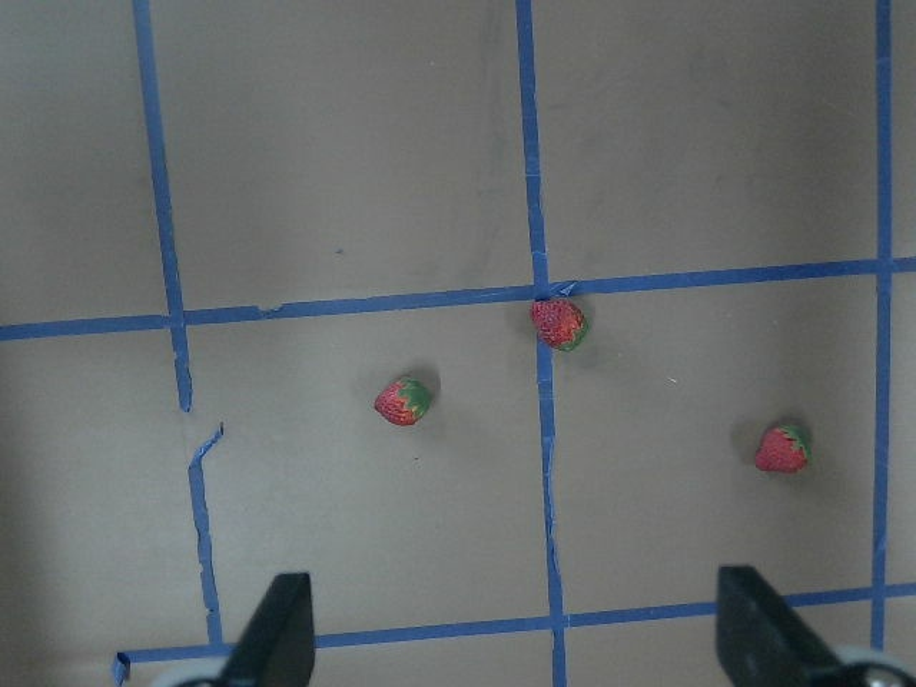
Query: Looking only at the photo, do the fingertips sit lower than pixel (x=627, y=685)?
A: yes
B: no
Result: B
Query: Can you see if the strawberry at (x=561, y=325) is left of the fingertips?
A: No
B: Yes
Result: A
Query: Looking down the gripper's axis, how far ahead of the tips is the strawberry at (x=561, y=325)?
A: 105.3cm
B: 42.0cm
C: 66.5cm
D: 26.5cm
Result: D
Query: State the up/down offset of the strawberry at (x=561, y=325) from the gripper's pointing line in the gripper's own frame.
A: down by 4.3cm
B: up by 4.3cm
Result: B
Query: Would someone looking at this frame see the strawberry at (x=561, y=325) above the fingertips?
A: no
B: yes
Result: B
